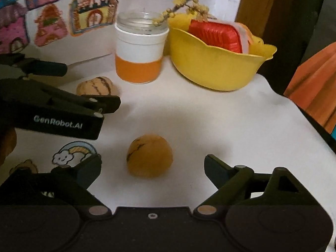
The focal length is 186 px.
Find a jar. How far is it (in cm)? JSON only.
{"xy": [140, 48], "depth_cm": 25.8}
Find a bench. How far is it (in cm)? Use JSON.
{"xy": [237, 127], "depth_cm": 26.4}
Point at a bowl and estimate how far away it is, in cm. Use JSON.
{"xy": [220, 66], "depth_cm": 25.5}
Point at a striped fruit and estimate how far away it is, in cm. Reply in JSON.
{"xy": [97, 88], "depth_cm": 22.3}
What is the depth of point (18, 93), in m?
0.099
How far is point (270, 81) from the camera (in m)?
0.565
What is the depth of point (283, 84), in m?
0.525
